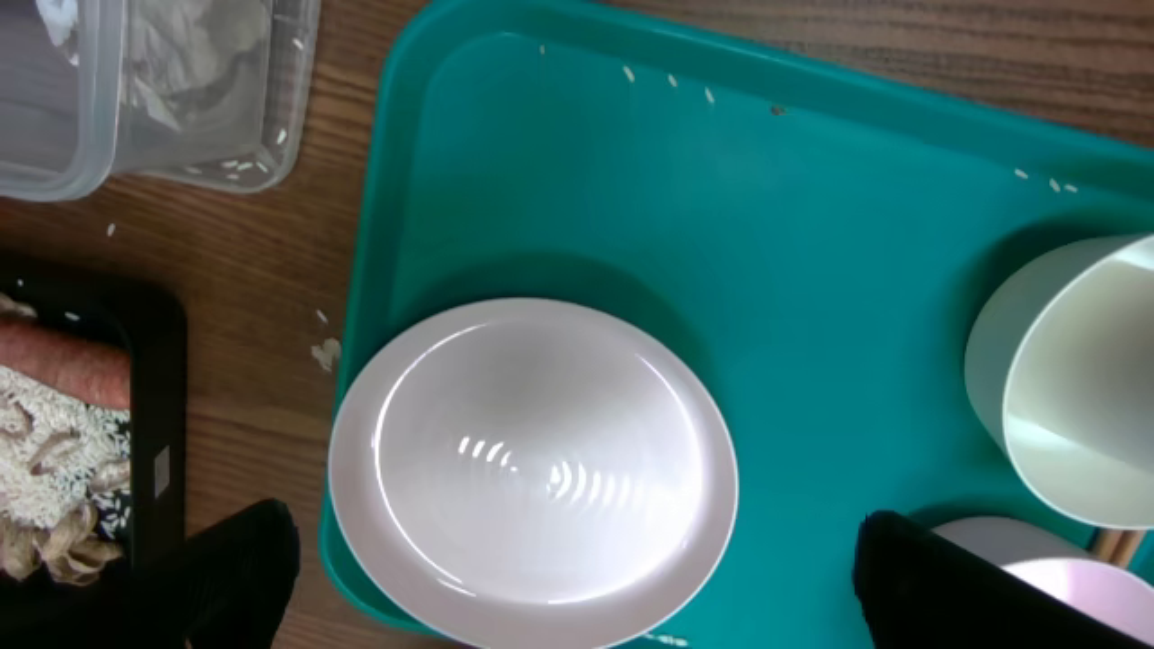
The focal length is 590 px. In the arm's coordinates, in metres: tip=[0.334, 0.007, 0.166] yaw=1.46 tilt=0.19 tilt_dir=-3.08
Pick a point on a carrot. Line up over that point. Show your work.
Carrot: pixel (78, 366)
Where the gripper would land: (589, 303)
Gap right in the image ~ -0.218 m
Gap up in the image ~ -0.028 m
Image right, in the arm's axes = (cos(yaw), sin(yaw)) = (cos(1.46), sin(1.46)) = (0.111, 0.994)
Image up, in the arm's axes = (-sin(yaw), cos(yaw)) = (-0.994, 0.111)
Move = gap right * image right + gap up * image up = -0.218 * (0.111, 0.994) + (-0.028) * (-0.994, 0.111) = (0.004, -0.220) m
Goal = tip + move = (0.334, 0.007) + (0.004, -0.220) = (0.338, -0.213) m
Length of the move = sqrt(0.004**2 + (-0.220)**2) = 0.220 m
Lined up to begin with (within 0.02 m)? 0.220 >= 0.02, so no
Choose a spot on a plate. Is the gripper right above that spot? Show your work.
Plate: pixel (534, 466)
Where the gripper would land: (589, 303)
Gap right in the image ~ -0.025 m
Gap up in the image ~ -0.083 m
Image right, in the arm's axes = (cos(yaw), sin(yaw)) = (cos(1.46), sin(1.46)) = (0.111, 0.994)
Image up, in the arm's axes = (-sin(yaw), cos(yaw)) = (-0.994, 0.111)
Move = gap right * image right + gap up * image up = -0.025 * (0.111, 0.994) + (-0.083) * (-0.994, 0.111) = (0.080, -0.034) m
Goal = tip + move = (0.334, 0.007) + (0.080, -0.034) = (0.414, -0.027) m
Length of the move = sqrt(0.080**2 + (-0.034)**2) = 0.087 m
Lined up (within 0.02 m)? 0.087 >= 0.02, so no
